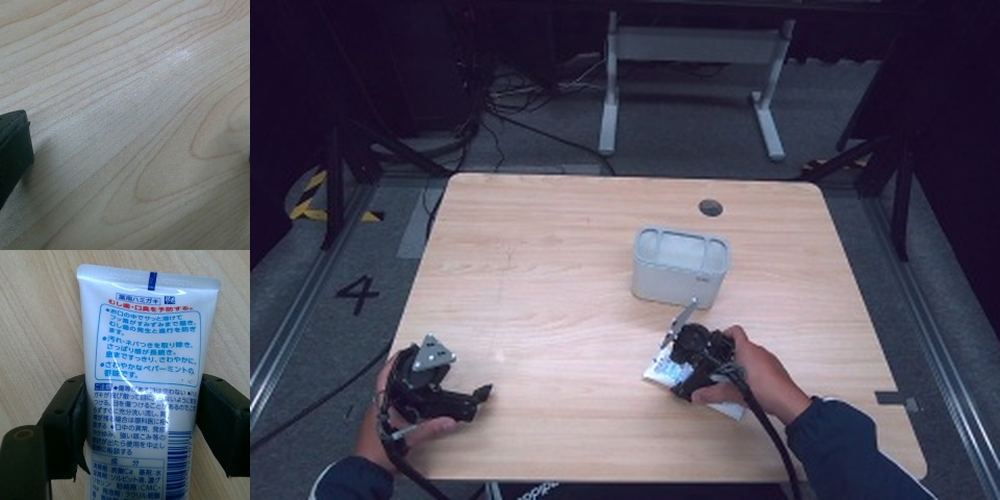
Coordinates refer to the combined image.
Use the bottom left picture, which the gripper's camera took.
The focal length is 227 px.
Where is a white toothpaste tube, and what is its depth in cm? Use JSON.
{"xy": [146, 344], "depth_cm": 7.9}
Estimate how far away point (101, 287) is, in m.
0.081
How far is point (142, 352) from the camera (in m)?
0.078
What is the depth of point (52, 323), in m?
0.106
